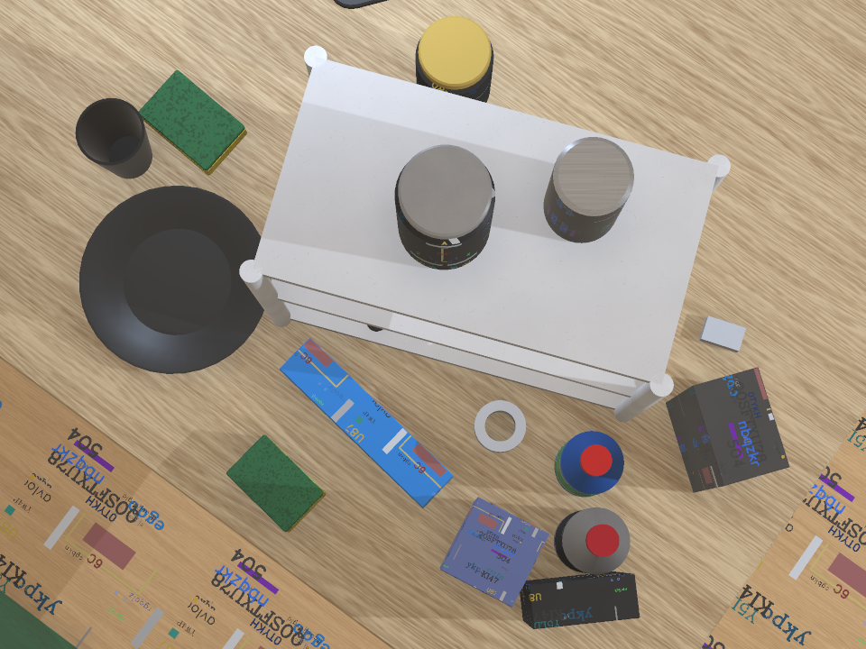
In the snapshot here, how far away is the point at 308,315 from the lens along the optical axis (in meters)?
1.66

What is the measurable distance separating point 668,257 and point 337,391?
0.40 meters

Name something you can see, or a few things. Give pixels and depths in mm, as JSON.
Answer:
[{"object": "sponge", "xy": [276, 483], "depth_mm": 1608}]

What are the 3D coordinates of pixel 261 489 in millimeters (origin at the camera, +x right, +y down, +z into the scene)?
(-175, 168, 1607)

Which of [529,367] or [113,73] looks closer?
[529,367]

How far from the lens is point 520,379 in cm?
165.0

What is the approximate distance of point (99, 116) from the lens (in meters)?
1.63

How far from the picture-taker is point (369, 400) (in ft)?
5.32

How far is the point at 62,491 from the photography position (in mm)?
2245

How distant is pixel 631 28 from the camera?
171.6cm

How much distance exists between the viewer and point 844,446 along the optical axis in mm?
2252

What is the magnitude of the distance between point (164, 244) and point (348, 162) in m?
0.35

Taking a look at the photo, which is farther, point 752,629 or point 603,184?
point 752,629

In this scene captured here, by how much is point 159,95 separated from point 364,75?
34.7 cm

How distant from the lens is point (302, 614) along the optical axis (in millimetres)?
2220

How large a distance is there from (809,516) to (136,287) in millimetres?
1064

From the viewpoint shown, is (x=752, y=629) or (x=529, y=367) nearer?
(x=529, y=367)

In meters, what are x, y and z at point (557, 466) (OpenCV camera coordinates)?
(0.126, 0.144, 1.601)
